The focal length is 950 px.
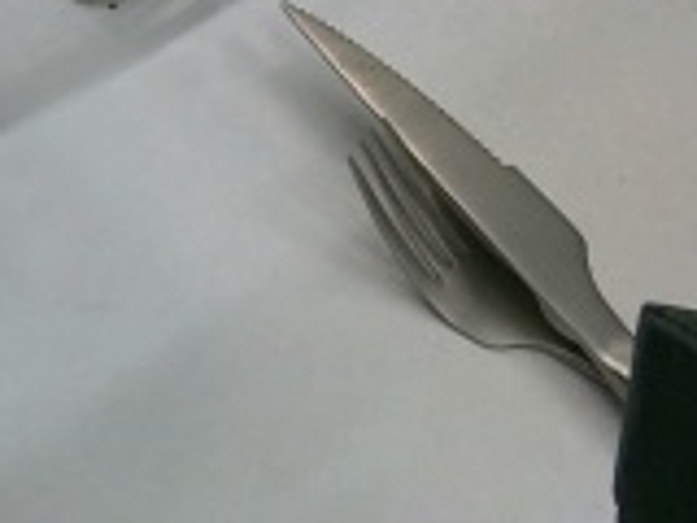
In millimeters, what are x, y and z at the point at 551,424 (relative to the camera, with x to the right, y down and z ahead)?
(46, 38, 228)

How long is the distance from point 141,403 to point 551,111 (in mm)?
145

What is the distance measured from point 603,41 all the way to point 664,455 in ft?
0.732

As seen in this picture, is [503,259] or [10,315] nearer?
[10,315]

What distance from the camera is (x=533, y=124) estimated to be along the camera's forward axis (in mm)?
275

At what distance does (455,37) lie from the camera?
28.6 cm

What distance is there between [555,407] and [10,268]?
0.132 m

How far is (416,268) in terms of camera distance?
23.6 cm

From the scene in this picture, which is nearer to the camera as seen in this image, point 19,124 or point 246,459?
point 246,459

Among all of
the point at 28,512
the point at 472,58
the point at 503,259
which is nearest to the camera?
the point at 28,512

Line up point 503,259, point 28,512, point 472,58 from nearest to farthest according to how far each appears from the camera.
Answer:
point 28,512
point 503,259
point 472,58

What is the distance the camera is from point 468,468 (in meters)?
0.217

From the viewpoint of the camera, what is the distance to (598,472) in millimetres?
224

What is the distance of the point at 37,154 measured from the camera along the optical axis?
233mm

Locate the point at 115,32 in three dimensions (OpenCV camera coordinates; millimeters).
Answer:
(-65, -64, 259)

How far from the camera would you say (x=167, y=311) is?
0.220 m

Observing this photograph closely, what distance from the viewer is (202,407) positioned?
0.209 metres

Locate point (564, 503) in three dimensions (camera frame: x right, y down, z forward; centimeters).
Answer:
(4.7, 5.4, 21.8)

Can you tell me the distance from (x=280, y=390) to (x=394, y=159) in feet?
0.203

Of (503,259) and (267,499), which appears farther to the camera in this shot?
(503,259)

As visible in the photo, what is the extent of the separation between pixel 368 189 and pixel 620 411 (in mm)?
79

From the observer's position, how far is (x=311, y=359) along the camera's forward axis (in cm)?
22.2

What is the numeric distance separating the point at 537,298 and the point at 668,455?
5.34 inches
